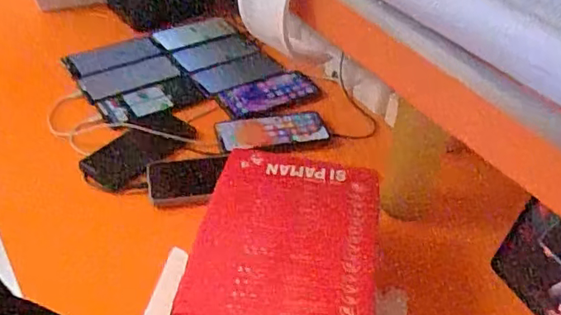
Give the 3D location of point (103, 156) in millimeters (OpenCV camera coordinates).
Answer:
(-253, -1, 796)

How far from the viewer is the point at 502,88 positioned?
420mm

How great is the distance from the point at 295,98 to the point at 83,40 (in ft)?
1.682

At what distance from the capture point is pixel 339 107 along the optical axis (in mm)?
932

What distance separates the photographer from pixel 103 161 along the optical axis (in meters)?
0.788

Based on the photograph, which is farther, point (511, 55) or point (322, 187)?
point (322, 187)

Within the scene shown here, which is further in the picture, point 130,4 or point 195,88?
point 130,4

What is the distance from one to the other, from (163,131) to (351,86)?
334 millimetres

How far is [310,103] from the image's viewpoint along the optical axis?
0.921 metres

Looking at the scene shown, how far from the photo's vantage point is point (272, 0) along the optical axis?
575 mm

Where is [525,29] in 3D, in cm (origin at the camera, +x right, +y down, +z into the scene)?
(17.7, -9.2, 39.8)

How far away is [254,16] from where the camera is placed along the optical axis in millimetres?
613

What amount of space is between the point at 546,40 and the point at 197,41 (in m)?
0.771

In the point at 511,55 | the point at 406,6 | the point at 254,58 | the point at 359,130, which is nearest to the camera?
the point at 511,55

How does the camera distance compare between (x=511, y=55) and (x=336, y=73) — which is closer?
(x=511, y=55)

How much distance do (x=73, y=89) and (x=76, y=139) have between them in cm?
16.3

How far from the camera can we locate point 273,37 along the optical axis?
610 millimetres

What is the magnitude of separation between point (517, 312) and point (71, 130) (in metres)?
0.640

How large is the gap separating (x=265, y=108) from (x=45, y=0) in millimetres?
593

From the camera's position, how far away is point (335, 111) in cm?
92.4

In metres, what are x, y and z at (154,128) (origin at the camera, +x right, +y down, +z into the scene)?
(-0.190, -0.044, 0.840)

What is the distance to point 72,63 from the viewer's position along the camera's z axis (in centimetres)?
98.7

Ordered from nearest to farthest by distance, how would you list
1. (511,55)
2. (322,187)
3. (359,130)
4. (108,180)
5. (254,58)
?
(511,55) < (322,187) < (108,180) < (359,130) < (254,58)
